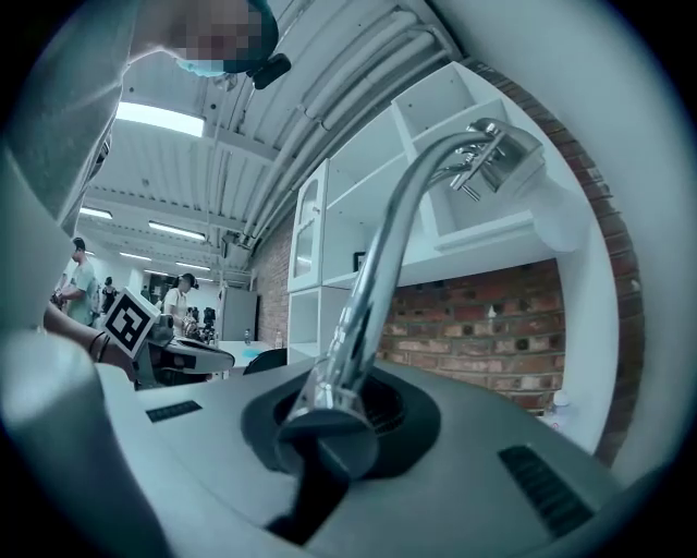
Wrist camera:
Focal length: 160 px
Work out how far the point at (278, 306) is from the point at (288, 128). I need it in centimeters. No need to be exact. Just the number. -> 190
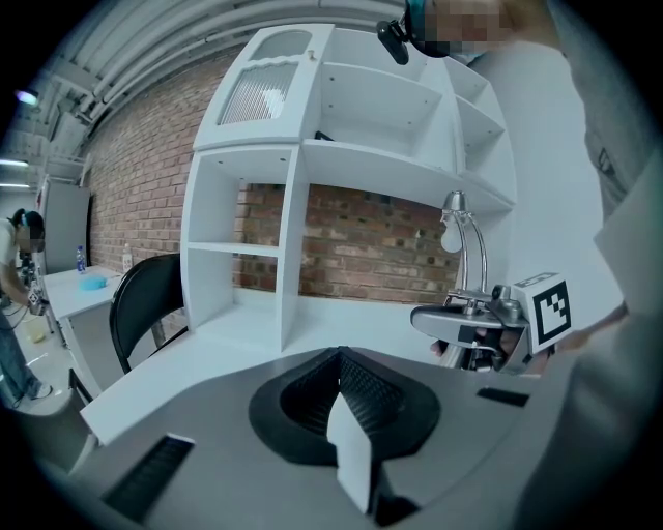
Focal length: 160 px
Work out how far the point at (317, 365) is from the point at (190, 271). I need it in centimeters. No need to be exact. Just the number. -> 43
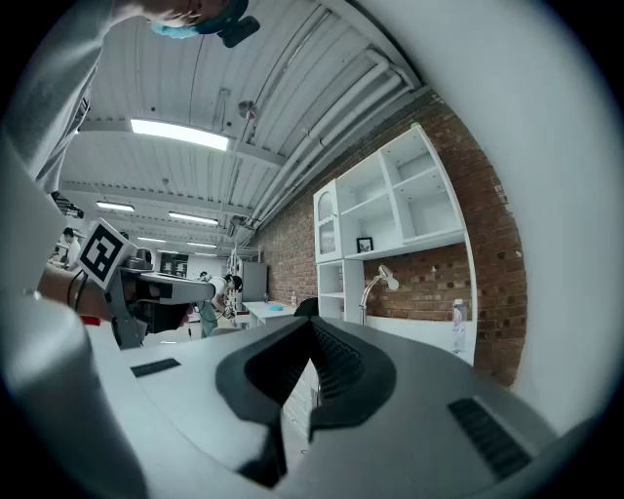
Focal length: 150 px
Work out how far the point at (294, 126) is from the point at (301, 289). I need it in centimeters. No need to be exact. Just the number. -> 207
